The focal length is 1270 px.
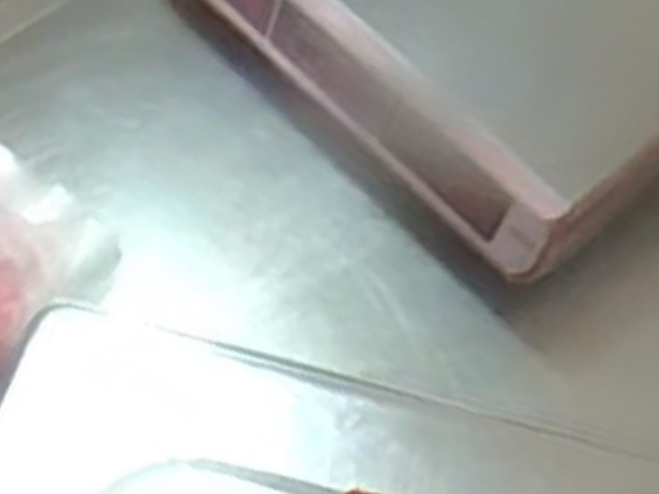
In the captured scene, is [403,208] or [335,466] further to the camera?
[403,208]

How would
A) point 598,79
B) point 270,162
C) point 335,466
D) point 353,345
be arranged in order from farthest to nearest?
point 598,79 → point 270,162 → point 353,345 → point 335,466

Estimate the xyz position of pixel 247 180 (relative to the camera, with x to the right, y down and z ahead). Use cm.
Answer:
(-5.1, -4.2, 78.9)

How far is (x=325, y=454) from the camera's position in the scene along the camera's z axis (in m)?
0.594

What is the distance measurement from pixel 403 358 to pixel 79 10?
0.331 metres

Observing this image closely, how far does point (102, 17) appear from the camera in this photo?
85.1cm

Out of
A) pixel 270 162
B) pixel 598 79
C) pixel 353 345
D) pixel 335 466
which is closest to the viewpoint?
pixel 335 466

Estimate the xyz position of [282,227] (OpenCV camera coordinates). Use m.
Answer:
(-0.029, -0.012, 0.768)

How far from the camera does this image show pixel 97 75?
2.701 feet

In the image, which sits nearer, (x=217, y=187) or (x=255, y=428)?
(x=255, y=428)

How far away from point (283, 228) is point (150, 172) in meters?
0.091

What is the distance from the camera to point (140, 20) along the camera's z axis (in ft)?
2.804

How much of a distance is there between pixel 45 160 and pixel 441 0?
0.286 m

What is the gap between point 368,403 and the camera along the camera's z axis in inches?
23.99

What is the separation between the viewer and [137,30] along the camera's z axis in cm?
85.0

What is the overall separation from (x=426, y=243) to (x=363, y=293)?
0.176 ft

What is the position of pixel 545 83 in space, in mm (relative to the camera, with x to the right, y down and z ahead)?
(150, -113, 883)

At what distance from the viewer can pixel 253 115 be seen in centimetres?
82.1

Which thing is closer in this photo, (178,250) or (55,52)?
(178,250)

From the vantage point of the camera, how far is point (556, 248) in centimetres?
70.2

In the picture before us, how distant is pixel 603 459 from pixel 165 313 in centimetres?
25.2

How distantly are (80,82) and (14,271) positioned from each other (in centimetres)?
17.1

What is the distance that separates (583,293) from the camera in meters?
0.762
